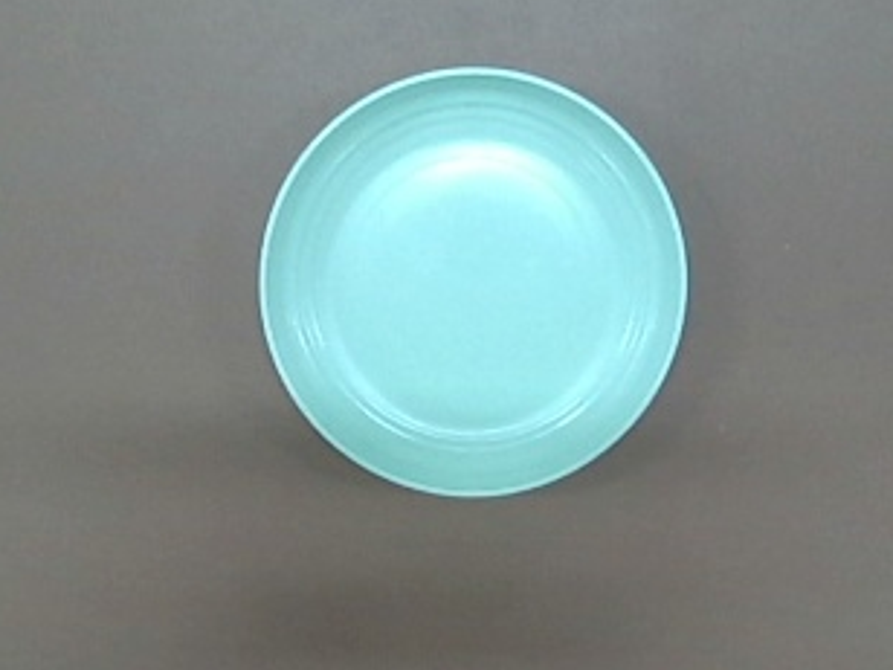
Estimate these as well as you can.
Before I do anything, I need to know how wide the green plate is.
19.7cm
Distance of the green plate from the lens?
53.8cm
